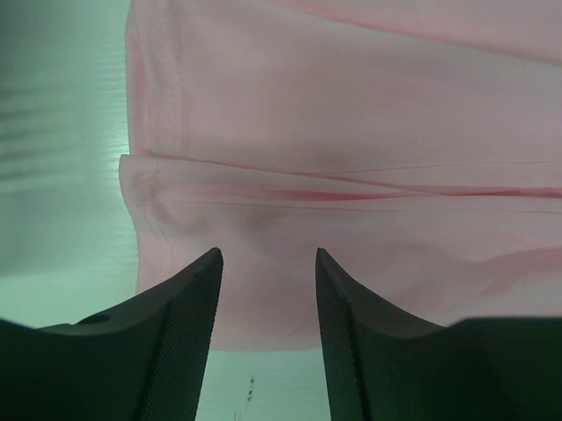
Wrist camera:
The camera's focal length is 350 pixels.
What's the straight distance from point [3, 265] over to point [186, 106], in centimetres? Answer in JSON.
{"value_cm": 14.7}
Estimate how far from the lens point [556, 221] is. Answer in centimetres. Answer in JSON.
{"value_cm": 20.3}
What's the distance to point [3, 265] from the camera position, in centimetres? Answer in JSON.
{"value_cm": 20.6}
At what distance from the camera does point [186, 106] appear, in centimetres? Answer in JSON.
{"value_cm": 19.0}
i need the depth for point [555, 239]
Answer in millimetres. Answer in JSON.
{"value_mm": 205}
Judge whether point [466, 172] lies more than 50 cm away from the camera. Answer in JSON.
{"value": false}
